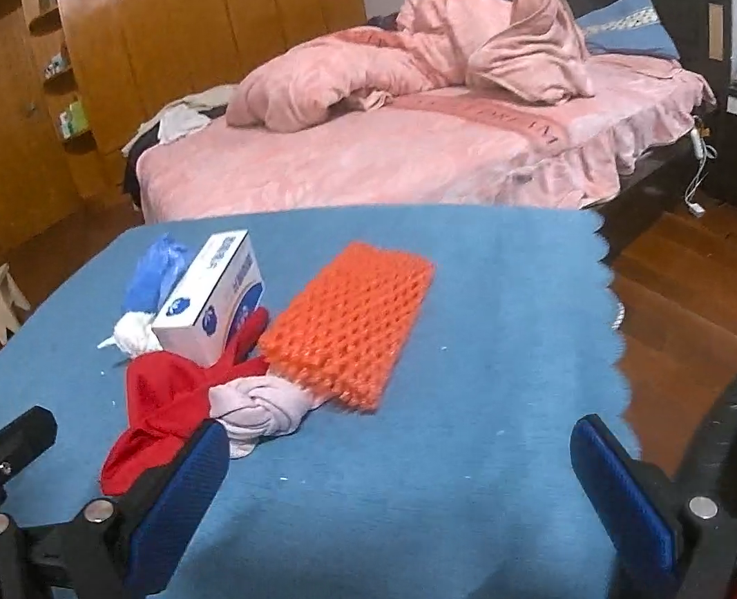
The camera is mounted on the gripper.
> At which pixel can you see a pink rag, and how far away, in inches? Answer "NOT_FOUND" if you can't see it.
(x=260, y=415), 7.7 inches
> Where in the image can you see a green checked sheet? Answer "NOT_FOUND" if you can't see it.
NOT_FOUND
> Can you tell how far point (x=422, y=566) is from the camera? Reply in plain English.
From where the picture was taken, point (x=422, y=566) is about 5.8 inches away.
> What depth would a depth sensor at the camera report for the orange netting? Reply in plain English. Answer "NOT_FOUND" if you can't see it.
The depth of the orange netting is 9.2 inches.
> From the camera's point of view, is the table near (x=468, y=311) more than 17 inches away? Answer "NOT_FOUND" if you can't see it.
no
